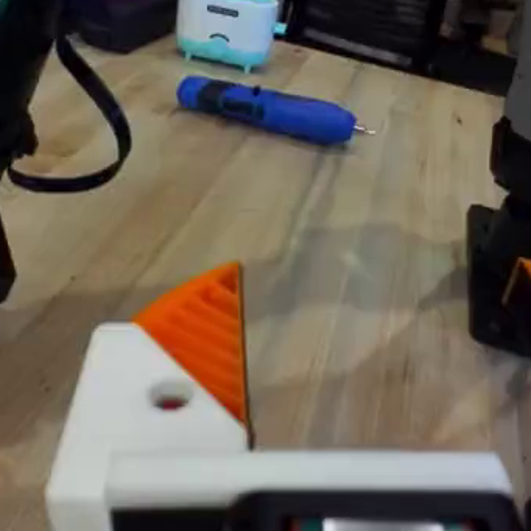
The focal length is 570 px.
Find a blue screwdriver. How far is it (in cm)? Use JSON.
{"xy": [310, 119], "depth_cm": 62.3}
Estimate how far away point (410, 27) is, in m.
1.701
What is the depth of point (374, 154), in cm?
64.8
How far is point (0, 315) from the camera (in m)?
0.372
